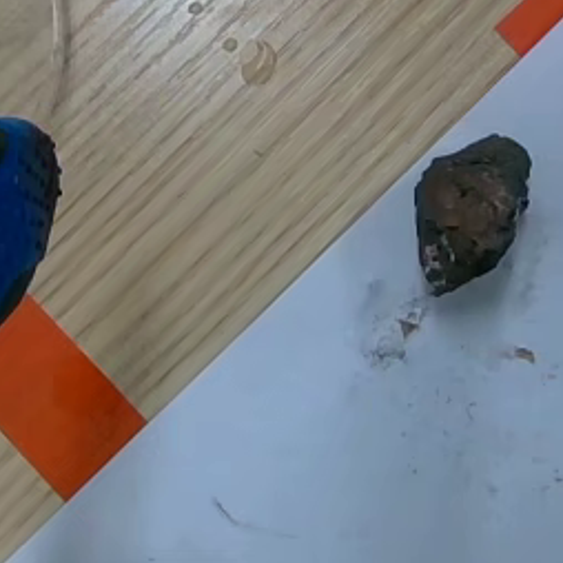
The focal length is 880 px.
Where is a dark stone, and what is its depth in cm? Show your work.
Location: (471, 193)
Endpoints: (470, 146), (479, 274)
Apparent size = √((479 − 470)² + (274 − 146)²) = 128 px
Physical size ≈ 2.2 cm
Distance from the camera = focal length × physical size / apparent size = 880 × 2.2 / 128 = 15.1 cm
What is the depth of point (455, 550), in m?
0.15
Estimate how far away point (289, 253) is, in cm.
16.0
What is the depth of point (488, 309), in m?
0.16
